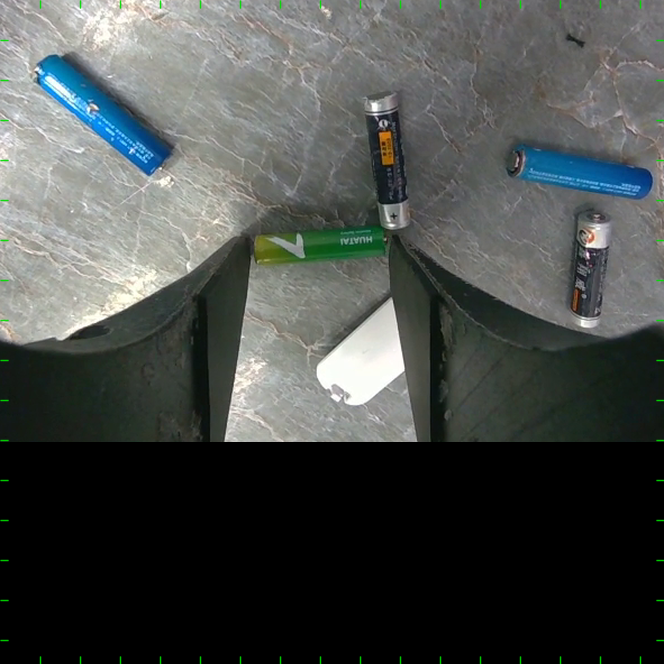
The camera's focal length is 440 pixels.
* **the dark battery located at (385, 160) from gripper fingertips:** 0.039 meters
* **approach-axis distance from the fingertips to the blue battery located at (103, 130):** 0.014 meters
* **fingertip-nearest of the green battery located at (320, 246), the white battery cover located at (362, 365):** The green battery
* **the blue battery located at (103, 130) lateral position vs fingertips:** 0.061 meters left
